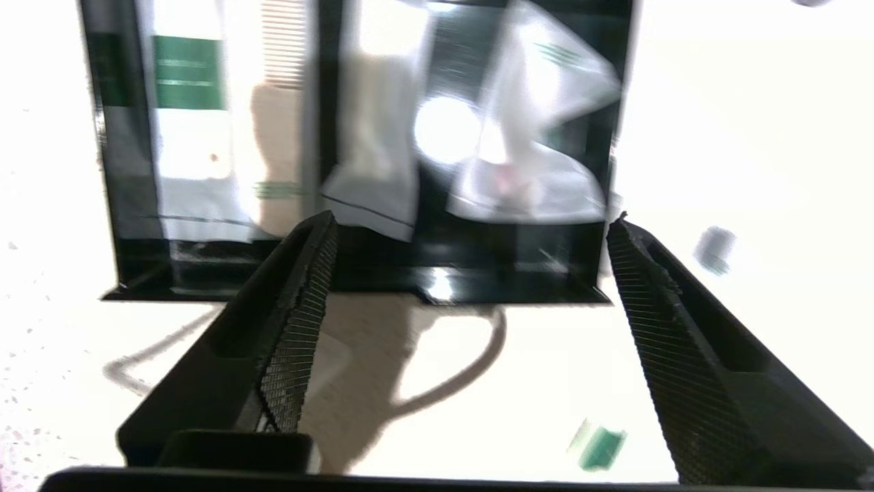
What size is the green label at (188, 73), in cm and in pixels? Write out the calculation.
Real span ≈ 2.7 cm
Opposite edges: (187, 38), (190, 108)
Span in the image = √((190 - 187)² + (108 - 38)²) = 70 px
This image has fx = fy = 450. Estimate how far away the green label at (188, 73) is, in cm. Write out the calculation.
Distance from the camera = focal length · real span / span in the image = 450 · 2.7 / 70 = 17.4 cm
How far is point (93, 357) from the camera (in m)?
0.228
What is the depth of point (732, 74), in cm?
21.2
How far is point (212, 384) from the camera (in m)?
0.068
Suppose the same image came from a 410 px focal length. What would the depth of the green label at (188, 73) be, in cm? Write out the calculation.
Distance from the camera = focal length · real span / span in the image = 410 · 2.7 / 70 = 15.8 cm
